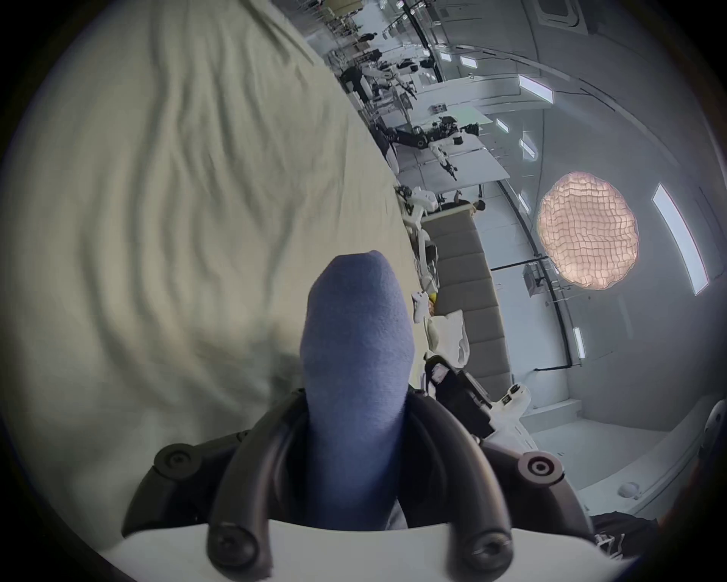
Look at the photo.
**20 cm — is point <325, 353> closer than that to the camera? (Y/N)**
Y

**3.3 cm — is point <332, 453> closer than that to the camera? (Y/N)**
N

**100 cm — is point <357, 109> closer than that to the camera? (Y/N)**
N

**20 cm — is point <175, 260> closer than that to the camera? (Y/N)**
Y

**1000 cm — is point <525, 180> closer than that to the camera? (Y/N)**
Y

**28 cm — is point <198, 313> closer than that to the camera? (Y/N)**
Y

